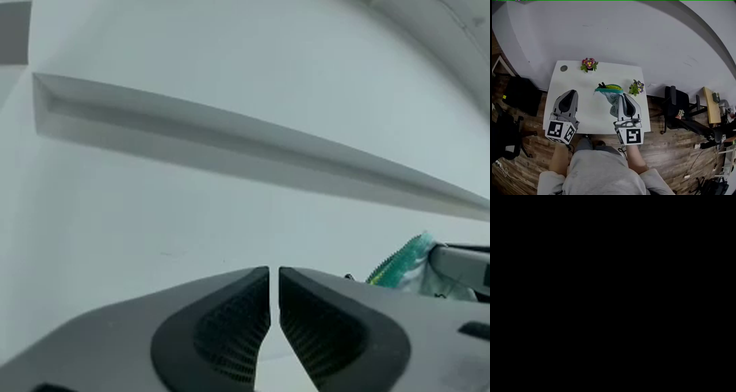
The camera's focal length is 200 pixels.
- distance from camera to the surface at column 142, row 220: 622 millimetres
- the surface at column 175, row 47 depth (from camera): 584 millimetres
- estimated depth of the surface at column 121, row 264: 582 millimetres
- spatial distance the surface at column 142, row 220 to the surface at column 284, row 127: 539 millimetres
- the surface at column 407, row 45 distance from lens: 1145 millimetres
